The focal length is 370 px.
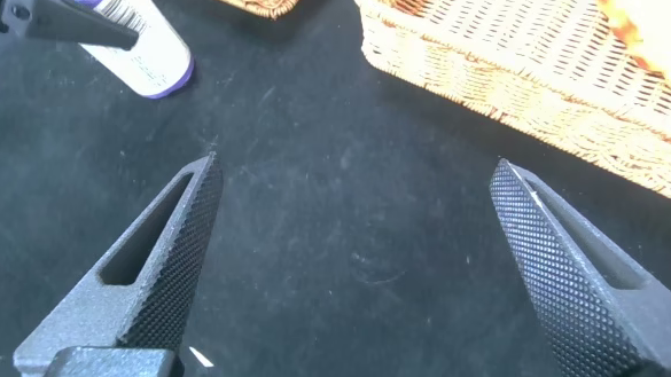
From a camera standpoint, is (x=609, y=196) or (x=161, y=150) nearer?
(x=609, y=196)

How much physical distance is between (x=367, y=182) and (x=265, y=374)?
0.155m

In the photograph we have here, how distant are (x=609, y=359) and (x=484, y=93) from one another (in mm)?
221

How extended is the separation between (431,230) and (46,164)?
36.2 centimetres

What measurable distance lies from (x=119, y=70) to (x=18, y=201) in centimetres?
16.7

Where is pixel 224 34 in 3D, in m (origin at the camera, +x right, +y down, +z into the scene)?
(-0.108, -0.149, 0.358)

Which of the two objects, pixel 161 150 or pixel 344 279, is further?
pixel 161 150

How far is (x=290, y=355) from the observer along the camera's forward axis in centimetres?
25.8

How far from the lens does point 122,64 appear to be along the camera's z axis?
300 mm

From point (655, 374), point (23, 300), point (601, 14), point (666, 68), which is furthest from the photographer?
point (23, 300)

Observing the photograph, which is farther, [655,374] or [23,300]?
[23,300]

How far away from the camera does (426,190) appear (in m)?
0.277

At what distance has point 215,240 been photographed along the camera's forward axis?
295 mm

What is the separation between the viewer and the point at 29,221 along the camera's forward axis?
33.4 centimetres

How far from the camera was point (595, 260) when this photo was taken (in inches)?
3.58

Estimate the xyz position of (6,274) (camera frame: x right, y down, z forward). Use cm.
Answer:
(-29.2, 7.6, 32.1)

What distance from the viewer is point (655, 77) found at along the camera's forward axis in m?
0.265

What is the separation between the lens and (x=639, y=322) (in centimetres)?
7.3

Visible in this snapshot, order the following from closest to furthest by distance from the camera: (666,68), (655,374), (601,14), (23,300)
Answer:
1. (655,374)
2. (666,68)
3. (601,14)
4. (23,300)

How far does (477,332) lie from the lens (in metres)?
0.241

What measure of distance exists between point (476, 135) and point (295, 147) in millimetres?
142

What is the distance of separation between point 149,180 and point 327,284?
18.3 centimetres

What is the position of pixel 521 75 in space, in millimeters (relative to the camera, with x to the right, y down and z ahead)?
(111, -68, 223)
